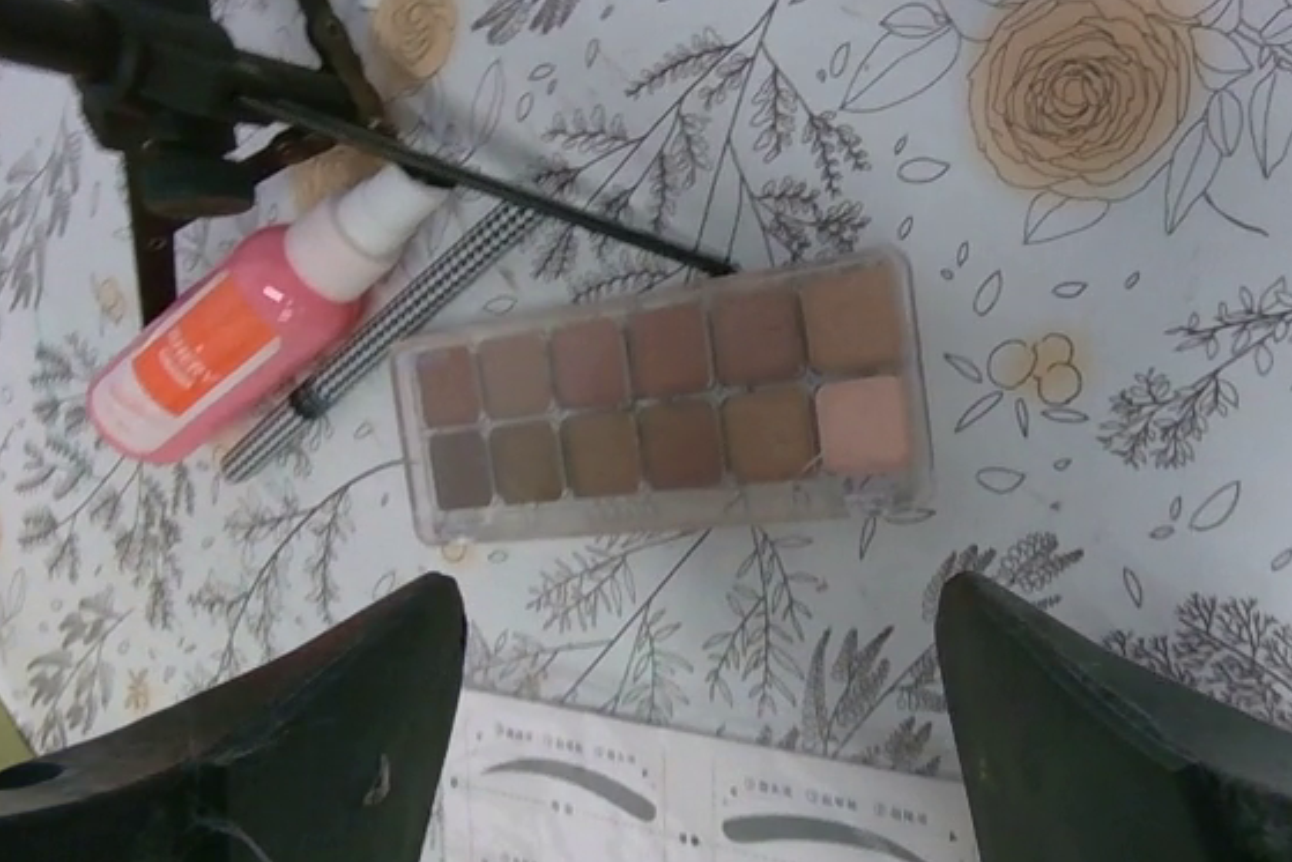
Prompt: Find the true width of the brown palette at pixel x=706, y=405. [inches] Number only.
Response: 2.0

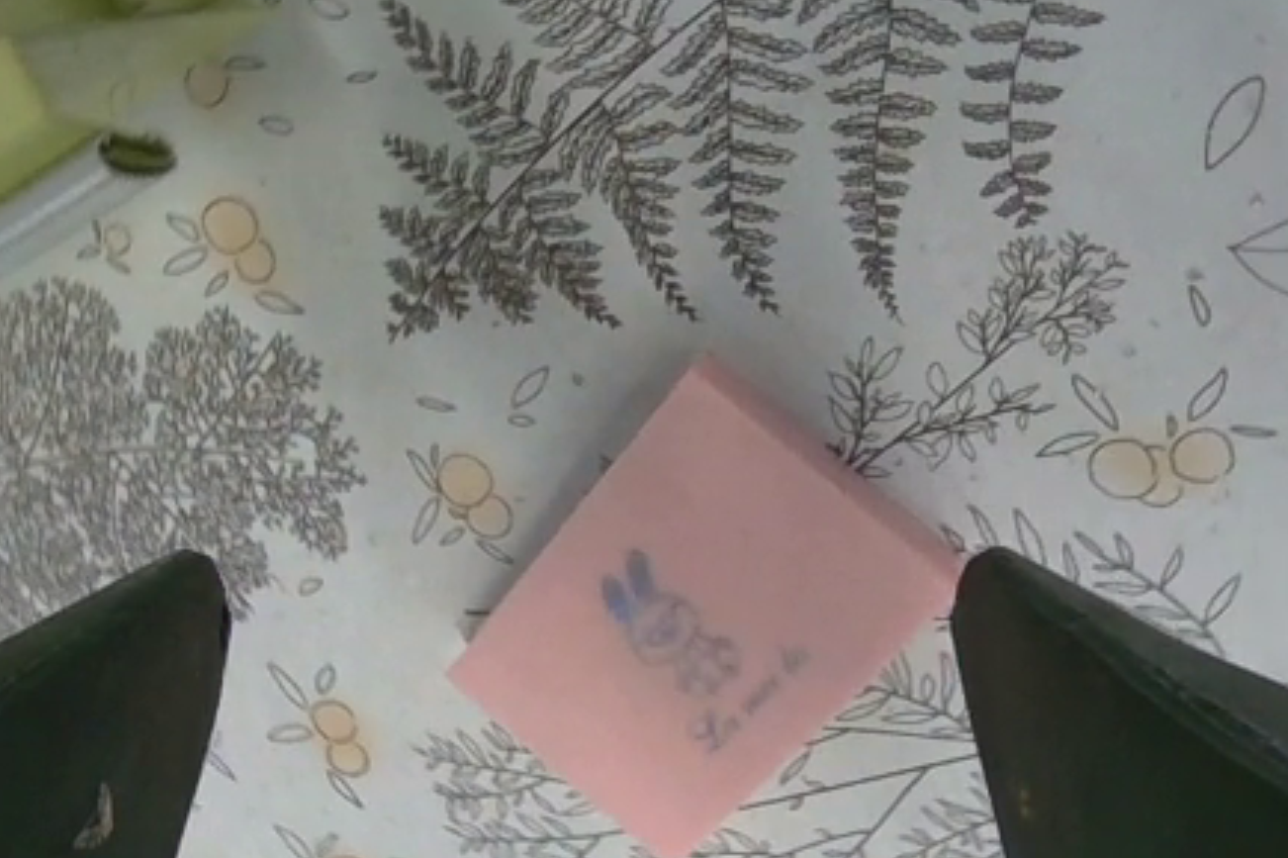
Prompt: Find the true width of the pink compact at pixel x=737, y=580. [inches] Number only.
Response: 2.0

